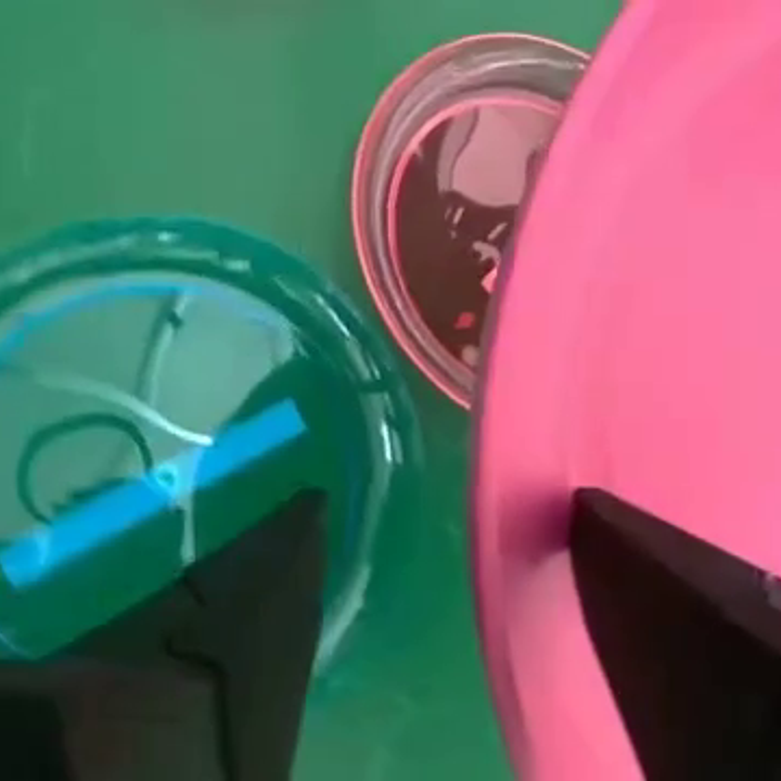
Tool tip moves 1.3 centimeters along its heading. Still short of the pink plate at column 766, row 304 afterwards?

yes

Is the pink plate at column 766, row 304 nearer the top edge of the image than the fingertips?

yes

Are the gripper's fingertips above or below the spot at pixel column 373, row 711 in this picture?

above

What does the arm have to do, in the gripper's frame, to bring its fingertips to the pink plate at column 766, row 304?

right 62 millimeters, then up 26 millimeters, then forward 33 millimeters

